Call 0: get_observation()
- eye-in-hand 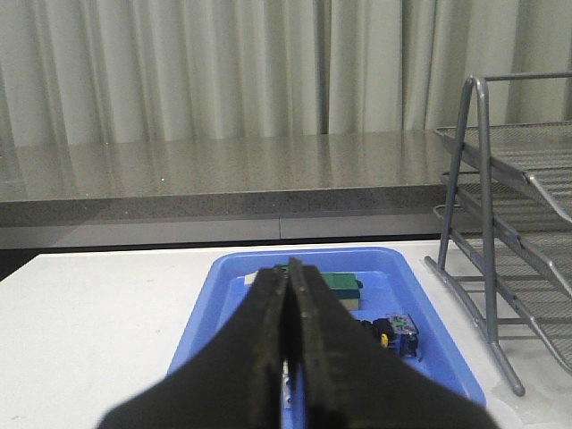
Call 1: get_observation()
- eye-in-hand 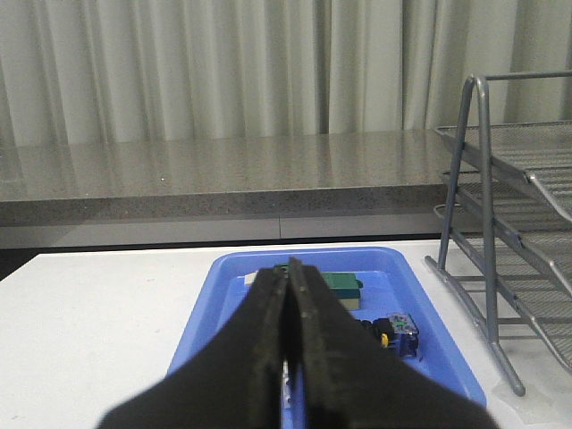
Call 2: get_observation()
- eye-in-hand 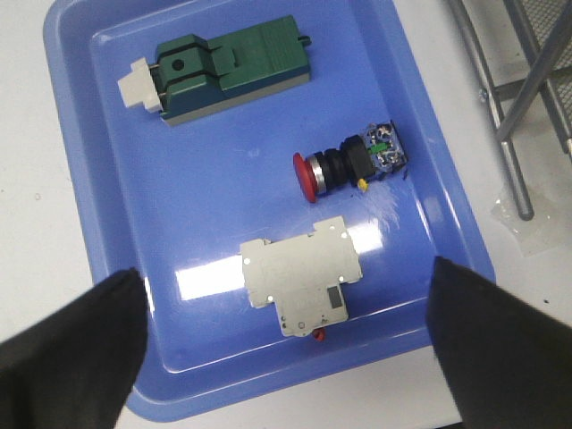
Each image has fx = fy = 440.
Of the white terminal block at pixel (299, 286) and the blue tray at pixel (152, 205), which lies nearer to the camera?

white terminal block

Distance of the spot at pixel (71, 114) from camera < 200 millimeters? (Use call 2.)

No.

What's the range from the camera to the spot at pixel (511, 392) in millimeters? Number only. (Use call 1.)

396

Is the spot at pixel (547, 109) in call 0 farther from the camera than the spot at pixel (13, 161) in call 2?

Yes.

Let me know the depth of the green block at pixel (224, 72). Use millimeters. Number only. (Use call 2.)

329

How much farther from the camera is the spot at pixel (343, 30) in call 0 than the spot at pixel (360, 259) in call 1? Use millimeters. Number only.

536

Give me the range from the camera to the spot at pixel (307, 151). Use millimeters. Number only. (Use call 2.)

347

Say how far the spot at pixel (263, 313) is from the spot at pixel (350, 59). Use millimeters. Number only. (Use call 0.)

1189

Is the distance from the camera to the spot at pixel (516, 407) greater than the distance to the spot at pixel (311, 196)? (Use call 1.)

No.

